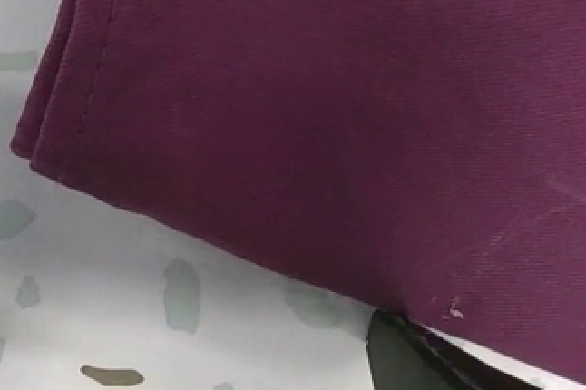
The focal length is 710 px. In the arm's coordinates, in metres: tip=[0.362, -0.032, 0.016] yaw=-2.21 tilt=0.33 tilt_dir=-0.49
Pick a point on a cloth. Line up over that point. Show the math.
Cloth: at (414, 35)
Where the gripper would land: (168, 311)
Offset right in the picture ≈ 0.042 m
Offset up in the picture ≈ 0.061 m
Picture right, in the arm's axes = (cos(yaw), sin(yaw)) = (cos(-2.21), sin(-2.21)) = (-0.597, -0.803)
Picture up, in the arm's axes = (-sin(yaw), cos(yaw)) = (0.803, -0.597)
Move = offset right * picture right + offset up * picture up = 0.042 * (-0.597, -0.803) + 0.061 * (0.803, -0.597) = (0.024, -0.070) m
New position = tip + move = (0.362, -0.032) + (0.024, -0.070) = (0.386, -0.102) m
Length of the move = sqrt(0.024^2 + (-0.070)^2) = 0.074 m
Already lined up (within 0.02 m)? 0.074 >= 0.02, so no
